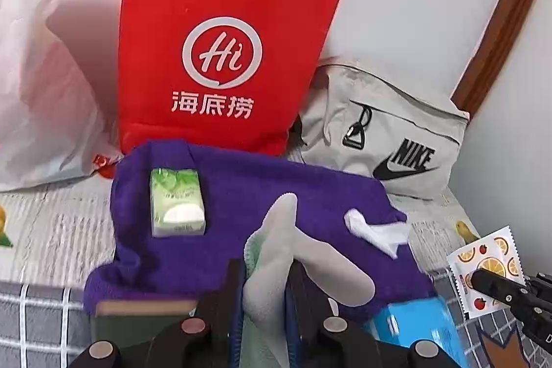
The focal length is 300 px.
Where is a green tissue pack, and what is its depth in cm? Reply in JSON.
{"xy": [175, 192], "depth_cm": 30.7}
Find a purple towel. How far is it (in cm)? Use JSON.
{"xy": [240, 183], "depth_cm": 38.3}
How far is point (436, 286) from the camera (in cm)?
34.6
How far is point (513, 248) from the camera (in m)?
0.171
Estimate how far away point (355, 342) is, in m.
0.067
